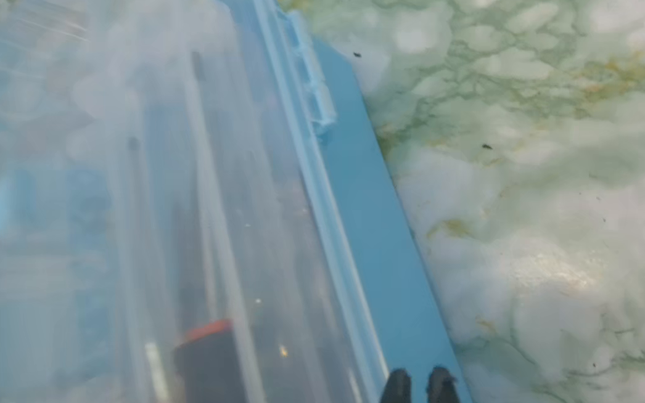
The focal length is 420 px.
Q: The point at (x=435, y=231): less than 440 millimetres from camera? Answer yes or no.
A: yes
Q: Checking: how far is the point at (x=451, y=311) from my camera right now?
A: 212 millimetres
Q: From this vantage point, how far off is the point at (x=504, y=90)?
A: 204 millimetres
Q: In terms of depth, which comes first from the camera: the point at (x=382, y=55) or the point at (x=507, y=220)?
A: the point at (x=507, y=220)
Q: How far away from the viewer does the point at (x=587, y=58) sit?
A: 177 millimetres
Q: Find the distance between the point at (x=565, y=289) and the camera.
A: 174 millimetres
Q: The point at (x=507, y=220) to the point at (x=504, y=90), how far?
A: 66 millimetres
